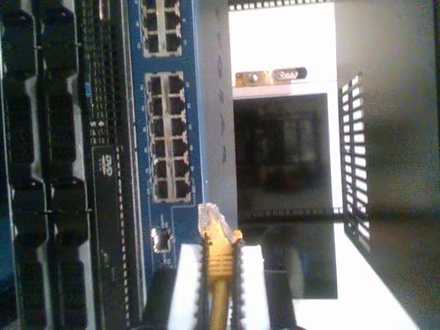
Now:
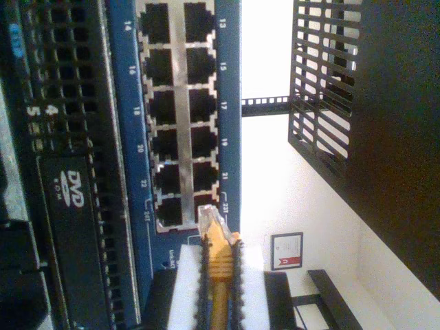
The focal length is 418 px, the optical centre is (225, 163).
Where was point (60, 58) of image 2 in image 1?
[107, 99]
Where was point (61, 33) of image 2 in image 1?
[108, 88]
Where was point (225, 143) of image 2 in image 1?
[191, 148]
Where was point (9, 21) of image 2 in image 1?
[85, 81]
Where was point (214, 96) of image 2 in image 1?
[184, 121]
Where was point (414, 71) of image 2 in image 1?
[386, 139]
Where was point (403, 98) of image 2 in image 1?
[384, 162]
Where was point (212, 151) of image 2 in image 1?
[184, 153]
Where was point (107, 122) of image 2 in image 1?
[126, 130]
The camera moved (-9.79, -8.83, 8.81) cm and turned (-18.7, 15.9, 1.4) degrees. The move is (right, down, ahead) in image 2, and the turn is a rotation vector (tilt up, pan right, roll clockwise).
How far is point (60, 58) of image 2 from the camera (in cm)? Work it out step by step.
Same point in image 1: (107, 99)
Lens distortion: small
Without the rotation = (107, 99) rotated by (18.7, -15.9, -1.4) degrees = (-63, -70)
Disparity in y = -70 - 58 = -128 px
Pixels from centre = -70 - 163 = -233 px
Depth = (focal length · move down - pixels from centre · move ahead) / disparity = (418 · (-8.83) - (-233) · 8.81) / (-128) = (-3690.94 - (-2052.73)) / (-128) = -1638.21 / (-128) = 12.8 cm
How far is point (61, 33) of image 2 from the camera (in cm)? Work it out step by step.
Same point in image 1: (108, 88)
Lens distortion: small
Without the rotation = (108, 88) rotated by (18.7, -15.9, -1.4) degrees = (-64, -86)
Disparity in x = -64 - 61 = -125 px
Pixels from centre = -64 - 225 = -289 px
Depth = (focal length · move right - pixels from centre · move ahead) / disparity = (418 · (-9.79) - (-289) · 8.81) / (-125) = (-4092.22 - (-2546.09)) / (-125) = -1546.13 / (-125) = 12.4 cm
